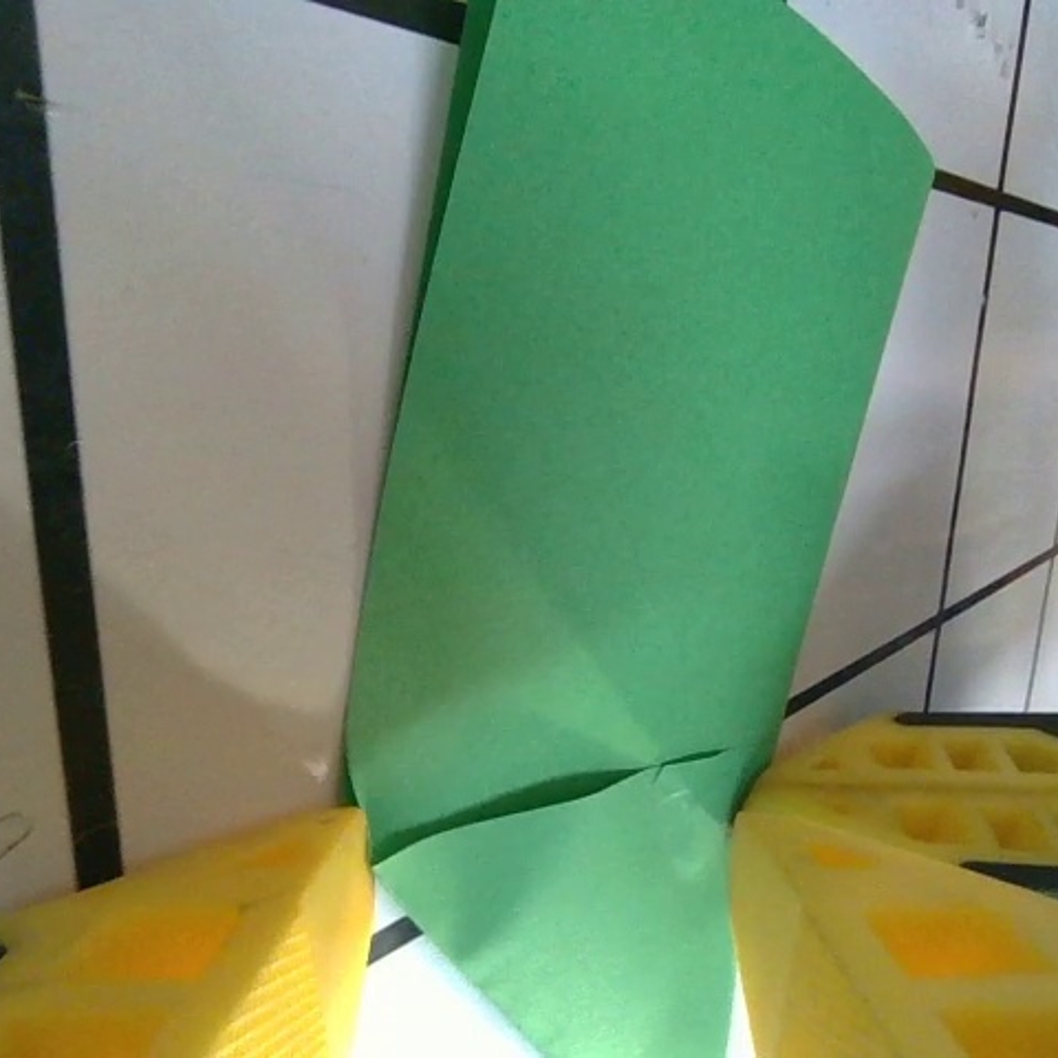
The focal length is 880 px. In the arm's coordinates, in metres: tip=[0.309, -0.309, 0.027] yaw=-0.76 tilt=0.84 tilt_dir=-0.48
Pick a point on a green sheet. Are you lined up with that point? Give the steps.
Green sheet: at (682, 197)
Going straight down, the gripper lands at: (447, 796)
Offset right in the picture: about 0.040 m
Offset up in the picture: about 0.070 m
Picture right, in the arm's axes = (cos(yaw), sin(yaw)) = (cos(-0.76), sin(-0.76)) = (0.725, -0.689)
Picture up, in the arm's axes = (-sin(yaw), cos(yaw)) = (0.689, 0.725)
Move = offset right * picture right + offset up * picture up = 0.040 * (0.725, -0.689) + 0.070 * (0.689, 0.725) = (0.077, 0.023) m
Target = tip + move = (0.309, -0.309) + (0.077, 0.023) = (0.386, -0.286) m
Length of the move = sqrt(0.077^2 + 0.023^2) = 0.080 m
Lined up (within 0.02 m)? 0.080 >= 0.02, so no
